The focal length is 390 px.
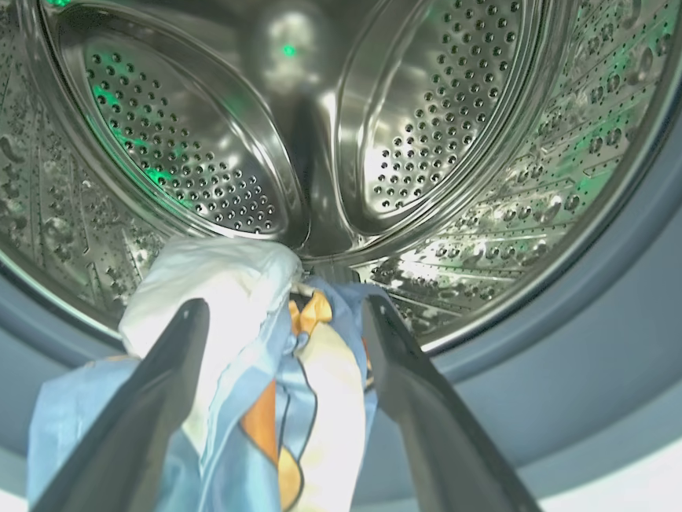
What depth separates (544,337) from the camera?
174mm

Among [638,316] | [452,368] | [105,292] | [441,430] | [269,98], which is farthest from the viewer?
[269,98]

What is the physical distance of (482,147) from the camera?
45.3cm

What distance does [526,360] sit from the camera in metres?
0.173

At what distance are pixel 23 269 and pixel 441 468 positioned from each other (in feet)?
0.701

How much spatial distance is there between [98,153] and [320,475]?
16.82 inches

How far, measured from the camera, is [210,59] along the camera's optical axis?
1.225 feet

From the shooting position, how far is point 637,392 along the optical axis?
0.132 meters

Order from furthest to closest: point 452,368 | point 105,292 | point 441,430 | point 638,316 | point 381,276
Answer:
point 381,276, point 105,292, point 452,368, point 638,316, point 441,430

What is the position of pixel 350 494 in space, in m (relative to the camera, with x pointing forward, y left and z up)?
(0.147, -0.003, -0.090)

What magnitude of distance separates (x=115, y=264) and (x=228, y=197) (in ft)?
0.528

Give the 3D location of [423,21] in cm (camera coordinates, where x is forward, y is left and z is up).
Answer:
(36.9, -8.1, 22.7)

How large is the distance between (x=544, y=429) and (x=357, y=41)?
351 millimetres

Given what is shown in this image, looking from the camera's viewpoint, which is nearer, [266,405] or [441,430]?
[441,430]

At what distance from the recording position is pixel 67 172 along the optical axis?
0.363m

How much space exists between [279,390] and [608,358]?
125 millimetres

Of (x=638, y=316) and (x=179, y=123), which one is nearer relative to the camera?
(x=638, y=316)

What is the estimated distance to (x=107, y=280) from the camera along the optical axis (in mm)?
346

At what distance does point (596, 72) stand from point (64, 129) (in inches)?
19.97

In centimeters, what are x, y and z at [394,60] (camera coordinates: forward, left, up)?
(38.6, -5.5, 19.7)

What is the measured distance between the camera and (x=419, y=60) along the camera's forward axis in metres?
0.393

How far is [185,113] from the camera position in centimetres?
40.9
